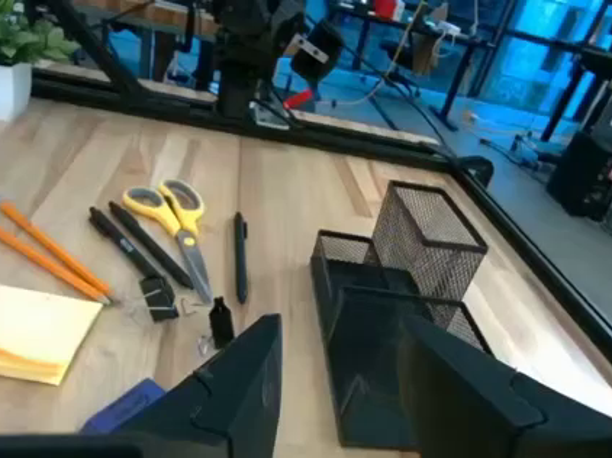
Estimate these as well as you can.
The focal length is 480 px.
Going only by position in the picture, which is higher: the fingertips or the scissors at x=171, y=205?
The scissors at x=171, y=205

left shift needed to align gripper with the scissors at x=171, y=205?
Yes

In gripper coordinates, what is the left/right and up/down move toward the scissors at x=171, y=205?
5.7 in left; 2.4 in down

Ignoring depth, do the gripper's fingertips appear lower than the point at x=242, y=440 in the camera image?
No

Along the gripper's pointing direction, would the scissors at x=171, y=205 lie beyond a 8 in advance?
Yes

